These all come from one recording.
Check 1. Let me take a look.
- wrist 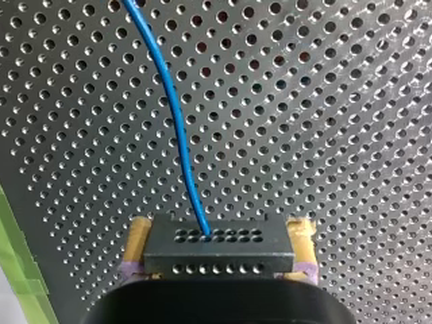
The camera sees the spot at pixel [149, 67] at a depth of 33.6 cm.
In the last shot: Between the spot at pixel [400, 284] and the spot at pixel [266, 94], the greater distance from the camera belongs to the spot at pixel [400, 284].
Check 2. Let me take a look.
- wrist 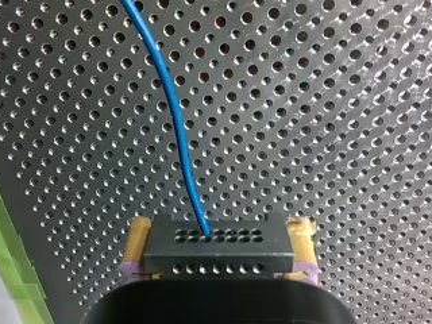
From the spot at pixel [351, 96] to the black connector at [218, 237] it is 26.5 cm.
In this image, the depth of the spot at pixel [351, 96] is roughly 33.9 cm.
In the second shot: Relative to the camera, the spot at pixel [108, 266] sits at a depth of 44.7 cm.
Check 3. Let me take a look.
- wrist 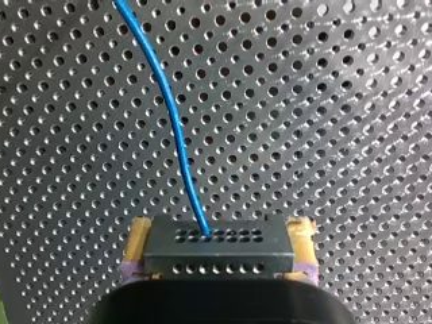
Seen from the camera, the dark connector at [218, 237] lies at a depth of 11.1 cm.
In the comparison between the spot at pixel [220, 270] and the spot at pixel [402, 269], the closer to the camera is the spot at pixel [220, 270].
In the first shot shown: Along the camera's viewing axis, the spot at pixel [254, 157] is 37.6 cm out.
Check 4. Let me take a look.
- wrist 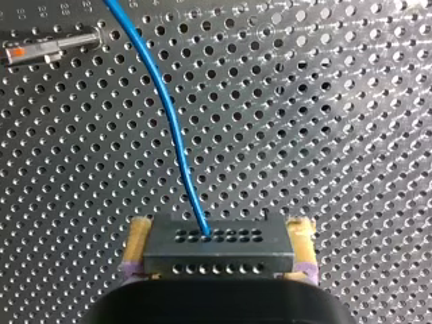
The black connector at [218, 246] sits 10.8 cm from the camera.
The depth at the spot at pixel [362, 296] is 43.6 cm.
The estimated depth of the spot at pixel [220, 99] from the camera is 37.1 cm.
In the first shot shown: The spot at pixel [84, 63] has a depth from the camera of 34.1 cm.
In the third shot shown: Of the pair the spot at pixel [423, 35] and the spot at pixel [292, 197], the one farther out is the spot at pixel [292, 197].
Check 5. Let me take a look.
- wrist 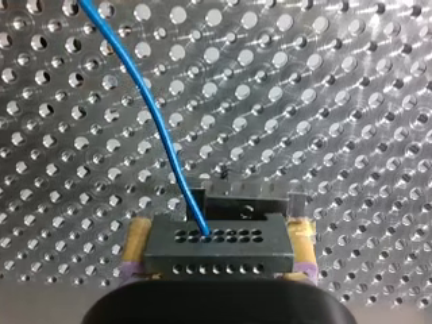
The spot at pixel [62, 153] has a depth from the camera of 26.2 cm.
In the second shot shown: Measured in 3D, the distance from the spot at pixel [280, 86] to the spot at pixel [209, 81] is 5.9 cm.
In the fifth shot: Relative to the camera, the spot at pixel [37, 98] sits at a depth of 24.9 cm.
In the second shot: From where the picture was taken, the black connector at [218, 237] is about 11.1 cm away.
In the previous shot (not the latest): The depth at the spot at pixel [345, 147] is 38.3 cm.
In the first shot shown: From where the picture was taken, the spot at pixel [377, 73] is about 33.4 cm away.
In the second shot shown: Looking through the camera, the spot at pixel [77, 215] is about 41.1 cm away.
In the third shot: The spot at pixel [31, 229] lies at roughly 42.4 cm from the camera.
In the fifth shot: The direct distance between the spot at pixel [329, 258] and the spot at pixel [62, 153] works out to 19.6 cm.
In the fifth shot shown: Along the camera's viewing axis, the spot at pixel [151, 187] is 27.1 cm out.
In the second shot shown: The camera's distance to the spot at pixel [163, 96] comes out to 34.5 cm.
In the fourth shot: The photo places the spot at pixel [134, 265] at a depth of 11.2 cm.
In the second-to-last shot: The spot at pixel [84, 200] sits 41.8 cm from the camera.
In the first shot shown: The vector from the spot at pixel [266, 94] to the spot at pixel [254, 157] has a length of 6.2 cm.
